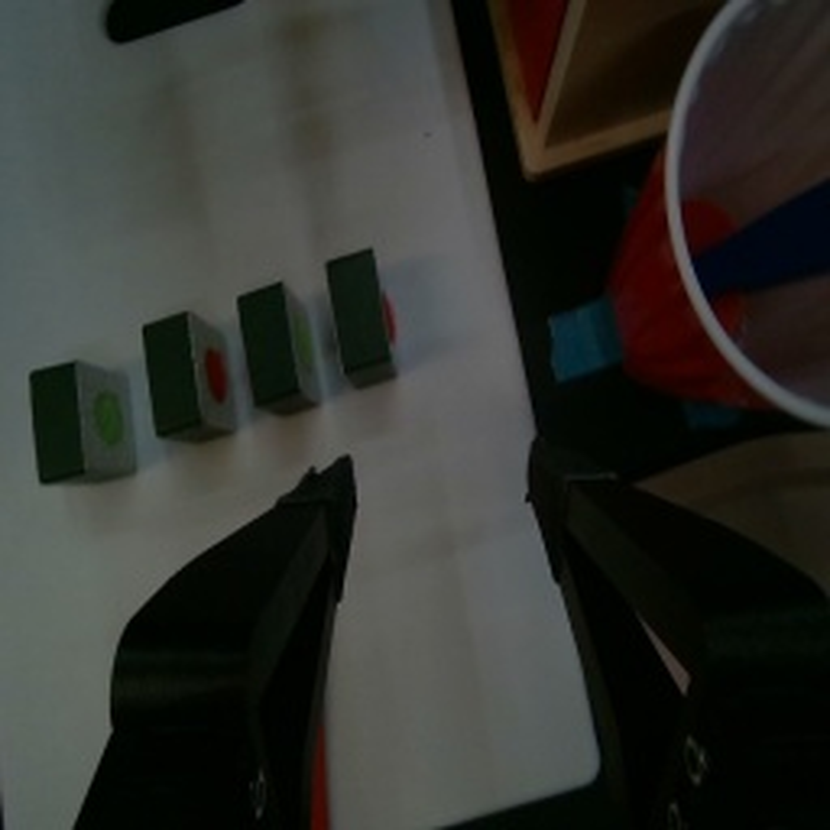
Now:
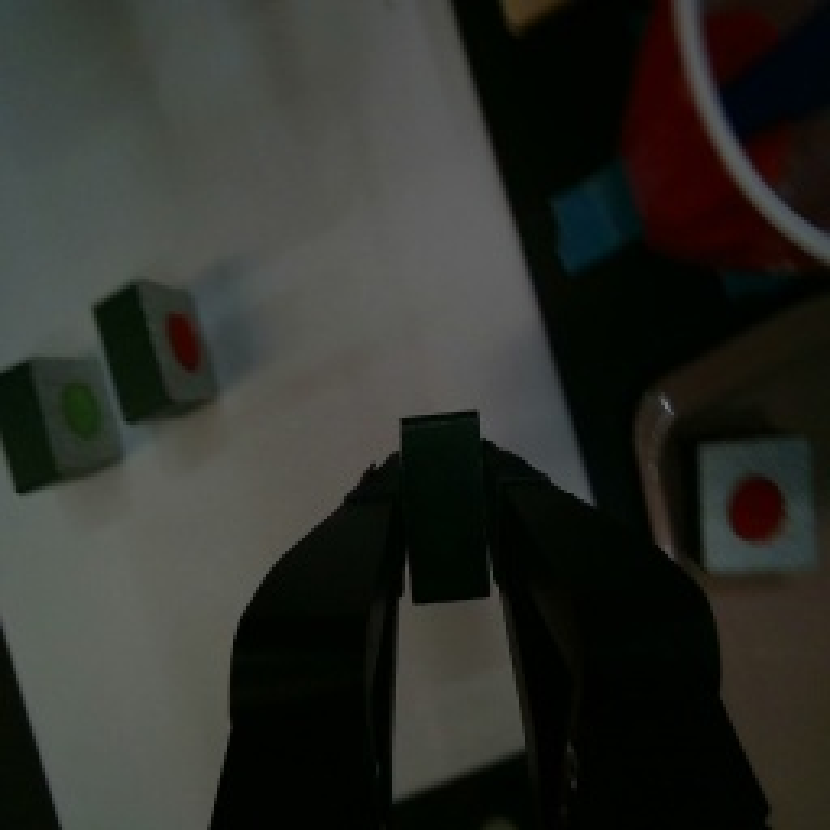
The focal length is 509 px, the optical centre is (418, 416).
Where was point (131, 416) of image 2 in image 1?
[163, 430]
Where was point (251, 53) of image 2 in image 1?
[307, 148]
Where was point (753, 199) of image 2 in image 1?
[713, 337]
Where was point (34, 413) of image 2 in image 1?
[70, 411]
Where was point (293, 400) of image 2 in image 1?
[306, 447]
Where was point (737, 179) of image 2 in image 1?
[702, 320]
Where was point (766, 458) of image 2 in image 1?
hidden
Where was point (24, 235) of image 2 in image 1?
[78, 255]
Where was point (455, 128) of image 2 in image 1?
[474, 244]
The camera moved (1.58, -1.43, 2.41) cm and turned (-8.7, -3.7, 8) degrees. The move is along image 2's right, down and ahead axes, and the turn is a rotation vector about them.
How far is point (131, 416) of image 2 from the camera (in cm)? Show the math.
In image 1: (163, 430)
Lens distortion: small
Without the rotation = (163, 430) rotated by (8.7, 3.7, -8) degrees = (201, 386)
Parallax in x = 201 - 131 = 70 px
Pixels from centre = 201 - 418 = -217 px
Depth = (focal length * move right - pixels from centre * move ahead) / parallax = (509 * 1.58 - (-217) * 2.41) / 70 = (804.22 - (-522.97)) / 70 = 1327.19 / 70 = 19.0 cm
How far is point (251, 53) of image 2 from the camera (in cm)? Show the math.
In image 1: (307, 148)
Lens distortion: small, but non-square pixels can throw off triangulation
Depth ~ 21.6 cm
